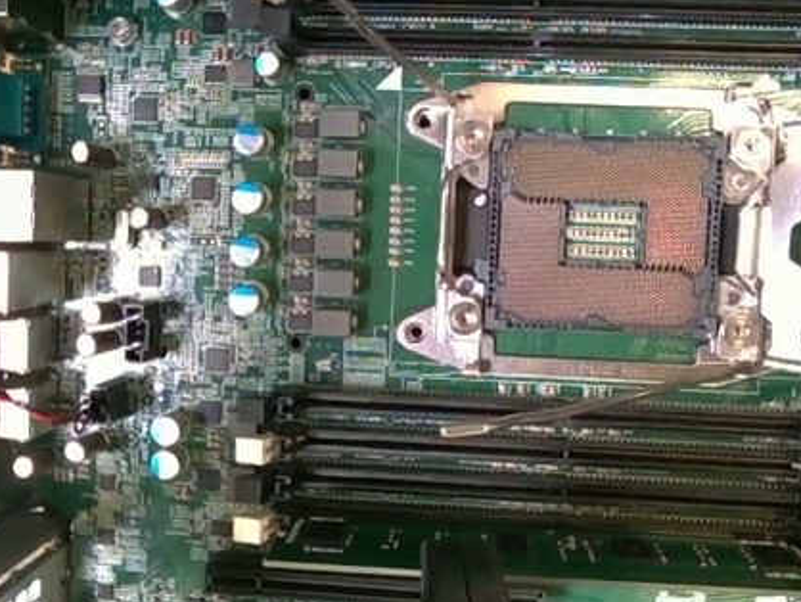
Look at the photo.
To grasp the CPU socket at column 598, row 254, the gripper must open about 8.6 centimeters.
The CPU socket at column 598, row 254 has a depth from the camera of 19.5 centimeters.
